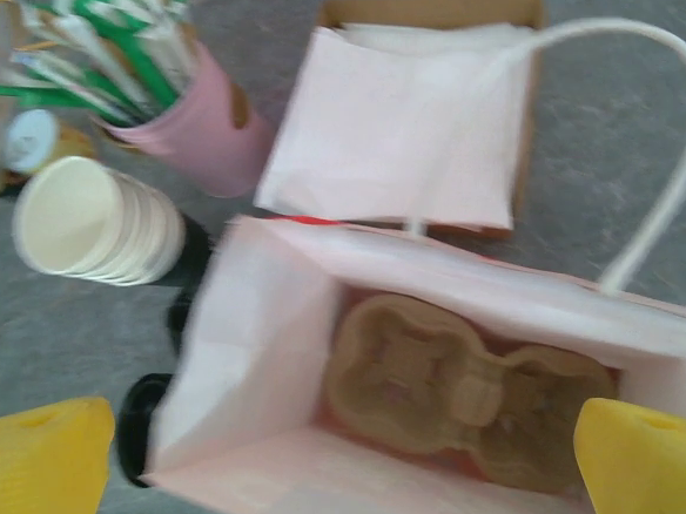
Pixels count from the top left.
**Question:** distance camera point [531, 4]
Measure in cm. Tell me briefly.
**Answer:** Relative to the camera, point [531, 4] sits at a depth of 40.8 cm.

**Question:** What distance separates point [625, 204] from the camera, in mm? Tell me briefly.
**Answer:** The camera sees point [625, 204] at a depth of 400 mm.

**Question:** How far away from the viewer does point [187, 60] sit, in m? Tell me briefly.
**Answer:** Along the camera's viewing axis, point [187, 60] is 0.338 m out.

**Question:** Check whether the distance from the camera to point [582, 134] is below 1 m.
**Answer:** Yes.

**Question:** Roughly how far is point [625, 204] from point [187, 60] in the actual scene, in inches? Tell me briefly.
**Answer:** Between point [625, 204] and point [187, 60], the distance is 15.1 in.

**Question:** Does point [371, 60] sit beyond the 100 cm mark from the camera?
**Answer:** No.

